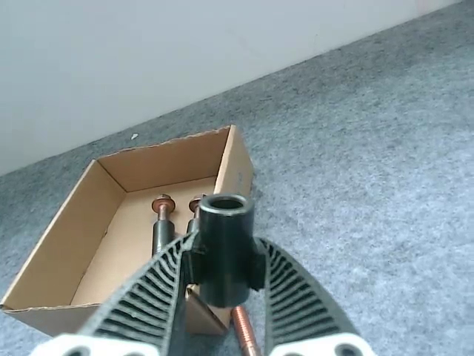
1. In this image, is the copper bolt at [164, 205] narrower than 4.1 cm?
yes
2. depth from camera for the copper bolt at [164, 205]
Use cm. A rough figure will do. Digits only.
30
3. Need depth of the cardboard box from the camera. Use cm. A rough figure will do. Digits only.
31
